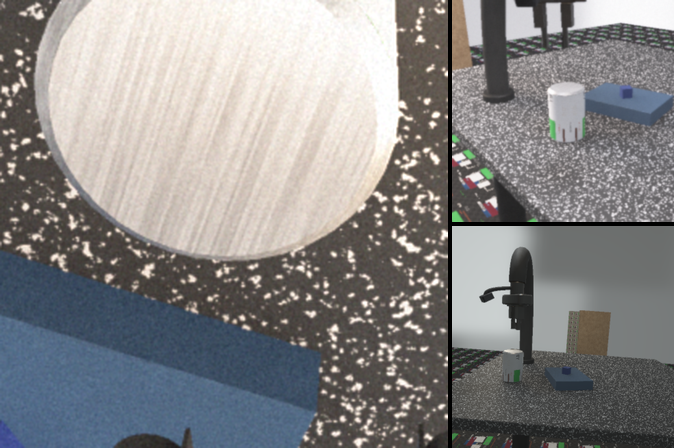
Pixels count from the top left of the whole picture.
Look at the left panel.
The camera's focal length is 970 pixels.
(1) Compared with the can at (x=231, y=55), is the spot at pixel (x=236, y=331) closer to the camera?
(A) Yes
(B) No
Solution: (B)
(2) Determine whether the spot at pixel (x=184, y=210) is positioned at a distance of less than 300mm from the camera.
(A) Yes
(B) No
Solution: (A)
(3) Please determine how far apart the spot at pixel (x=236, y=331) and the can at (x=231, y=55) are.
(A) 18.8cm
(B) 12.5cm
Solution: (A)
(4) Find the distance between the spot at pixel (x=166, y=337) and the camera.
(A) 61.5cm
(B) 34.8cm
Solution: (B)
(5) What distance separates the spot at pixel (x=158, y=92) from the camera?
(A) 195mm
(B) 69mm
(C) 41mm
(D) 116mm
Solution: (A)
